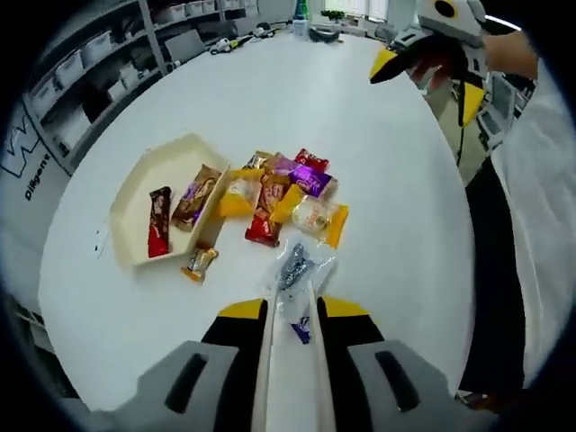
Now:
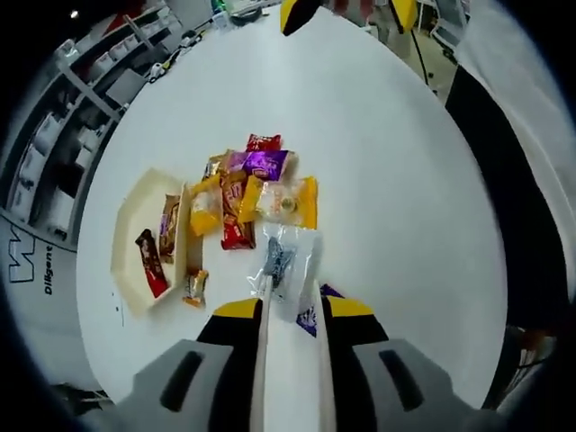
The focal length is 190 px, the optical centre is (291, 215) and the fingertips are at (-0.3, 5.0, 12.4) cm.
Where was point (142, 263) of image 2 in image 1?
[149, 216]
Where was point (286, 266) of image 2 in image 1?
[303, 273]
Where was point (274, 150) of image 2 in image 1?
[320, 171]
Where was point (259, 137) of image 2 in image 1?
[310, 154]
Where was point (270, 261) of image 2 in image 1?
[289, 264]
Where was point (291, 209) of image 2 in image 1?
[321, 226]
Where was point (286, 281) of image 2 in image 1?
[300, 285]
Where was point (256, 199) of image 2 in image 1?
[293, 206]
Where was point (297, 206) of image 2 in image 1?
[326, 225]
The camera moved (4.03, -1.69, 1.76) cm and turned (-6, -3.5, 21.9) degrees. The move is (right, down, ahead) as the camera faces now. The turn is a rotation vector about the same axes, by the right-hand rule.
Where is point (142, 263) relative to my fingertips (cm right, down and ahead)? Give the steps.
In image 1: (149, 216)
Lens distortion: too large to triangulate
Estimated depth ≈ 21.3 cm
Right of the camera ≈ -22.3 cm
Down from the camera ≈ 7.2 cm
From the fingertips = (right, down, depth) − fingertips = (-22.3, 7.2, 21.3) − (-0.3, 5.0, 12.4) = (-22.0, 2.2, 8.9) cm
Between the fingers? no
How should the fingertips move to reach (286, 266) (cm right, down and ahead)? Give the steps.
In image 1: (303, 273)
Lens distortion: small
Without the rotation = (303, 273) rotated by (6, 3.5, -21.9) degrees = (331, 242)
Parallax in x = 331 − 286 = 45 px
Pixels from centre = 331 − 291 = 40 px
Depth = (focal length × move right − pixels from centre × move ahead) ÷ parallax = (190 × 4.03 − 40 × 1.76) ÷ 45 = (765.7 − 70.4) ÷ 45 = 695.3 ÷ 45 = 15.5 cm
Right of the camera = (x − centre x) × depth ÷ focal length = (286 − 291) × 15.5 ÷ 190 = -0.4 cm
Down from the camera = (y − centre y) × depth ÷ focal length = (266 − 215) × 15.5 ÷ 190 = 4.2 cm
From the fingertips = (right, down, depth) − fingertips = (-0.4, 4.2, 15.5) − (-0.3, 5.0, 12.4) = (-0.1, -0.8, 3.1) cm
Between the fingers? no
